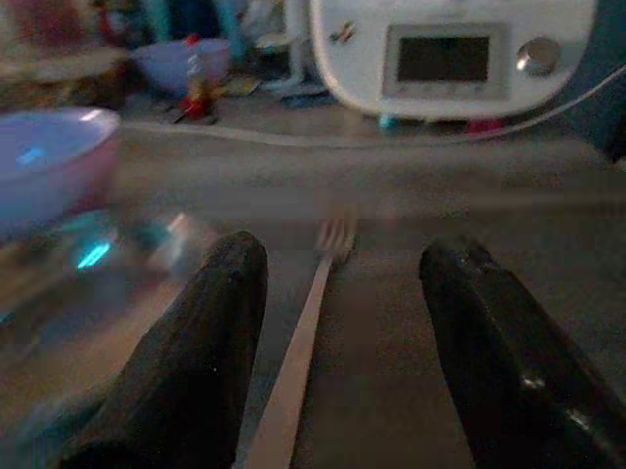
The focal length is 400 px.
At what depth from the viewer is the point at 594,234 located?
22.1 cm

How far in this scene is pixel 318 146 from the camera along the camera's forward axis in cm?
38.3

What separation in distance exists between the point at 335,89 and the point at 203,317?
14.14 inches

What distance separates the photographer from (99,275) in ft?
0.712

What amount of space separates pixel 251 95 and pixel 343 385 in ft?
1.618

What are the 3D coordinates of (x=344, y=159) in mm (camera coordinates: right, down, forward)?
(28, -62, 349)

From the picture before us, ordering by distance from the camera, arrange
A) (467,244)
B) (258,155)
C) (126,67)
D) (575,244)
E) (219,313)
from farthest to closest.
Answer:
(126,67)
(258,155)
(575,244)
(467,244)
(219,313)

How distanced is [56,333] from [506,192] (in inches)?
11.00

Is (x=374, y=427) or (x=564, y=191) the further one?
(x=564, y=191)

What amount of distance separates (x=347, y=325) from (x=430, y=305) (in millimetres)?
89

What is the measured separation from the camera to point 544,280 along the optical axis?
193 millimetres

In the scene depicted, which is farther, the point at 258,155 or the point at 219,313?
the point at 258,155

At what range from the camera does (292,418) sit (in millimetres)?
142

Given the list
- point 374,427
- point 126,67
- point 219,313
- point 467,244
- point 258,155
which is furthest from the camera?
point 126,67

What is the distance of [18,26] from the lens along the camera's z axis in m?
0.507

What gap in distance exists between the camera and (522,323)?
0.063 metres

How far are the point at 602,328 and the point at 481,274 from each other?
129 mm

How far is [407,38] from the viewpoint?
0.376 meters

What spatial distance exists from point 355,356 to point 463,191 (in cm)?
16.7

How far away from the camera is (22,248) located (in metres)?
0.212

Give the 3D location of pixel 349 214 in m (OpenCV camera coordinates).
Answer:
(0.024, -0.010, 0.264)

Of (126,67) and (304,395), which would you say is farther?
(126,67)

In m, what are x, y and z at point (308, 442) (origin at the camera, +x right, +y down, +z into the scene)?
(-0.002, 0.072, 0.134)
